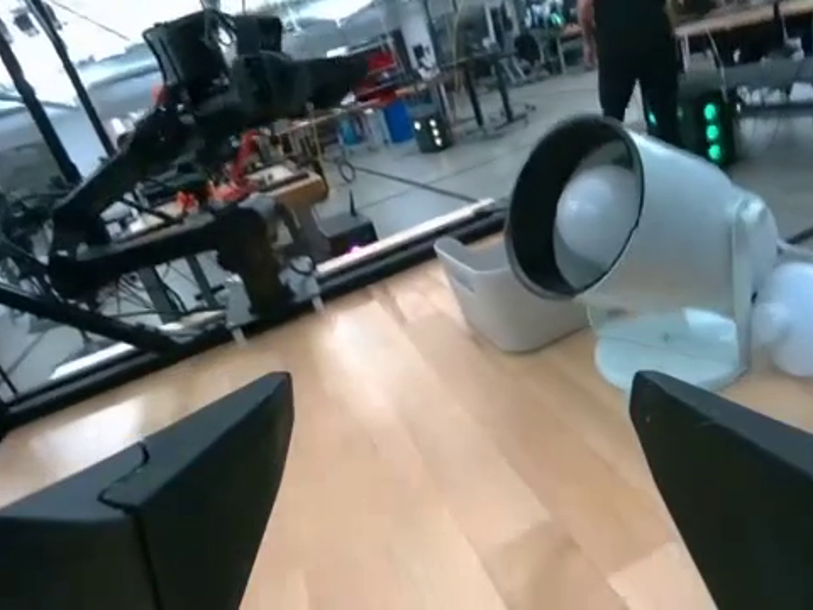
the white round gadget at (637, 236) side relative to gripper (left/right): right
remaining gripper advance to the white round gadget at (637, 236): 18.8 centimetres
